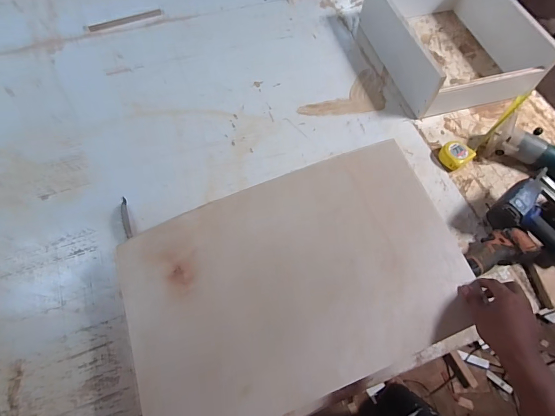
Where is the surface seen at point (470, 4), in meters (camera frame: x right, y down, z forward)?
(0.639, -0.668, 1.067)

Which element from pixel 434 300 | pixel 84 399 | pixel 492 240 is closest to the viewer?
pixel 434 300

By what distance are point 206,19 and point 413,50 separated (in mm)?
681

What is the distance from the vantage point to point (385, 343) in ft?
1.588

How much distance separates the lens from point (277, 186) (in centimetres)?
60.0

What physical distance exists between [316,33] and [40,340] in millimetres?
1114

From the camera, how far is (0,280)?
67.9cm

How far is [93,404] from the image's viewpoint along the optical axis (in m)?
0.572

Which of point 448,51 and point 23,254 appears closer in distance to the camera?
point 23,254

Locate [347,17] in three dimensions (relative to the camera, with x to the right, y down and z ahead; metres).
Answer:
(0.242, -0.649, 1.118)

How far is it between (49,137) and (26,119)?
101mm

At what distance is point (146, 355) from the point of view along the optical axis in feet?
1.631

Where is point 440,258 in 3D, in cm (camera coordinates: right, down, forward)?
(29.3, 9.2, 55.2)

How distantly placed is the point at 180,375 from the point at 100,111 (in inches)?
29.62

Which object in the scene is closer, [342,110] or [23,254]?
[23,254]

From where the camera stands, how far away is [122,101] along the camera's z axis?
922 millimetres

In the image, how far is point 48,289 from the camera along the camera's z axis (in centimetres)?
67.3

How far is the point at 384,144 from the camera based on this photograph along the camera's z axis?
63.8 centimetres

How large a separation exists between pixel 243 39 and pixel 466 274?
94.1 centimetres

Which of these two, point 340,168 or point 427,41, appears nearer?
point 340,168

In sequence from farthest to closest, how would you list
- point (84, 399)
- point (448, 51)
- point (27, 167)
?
point (448, 51) > point (27, 167) > point (84, 399)

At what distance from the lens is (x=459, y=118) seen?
91.2cm

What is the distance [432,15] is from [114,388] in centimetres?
142.4
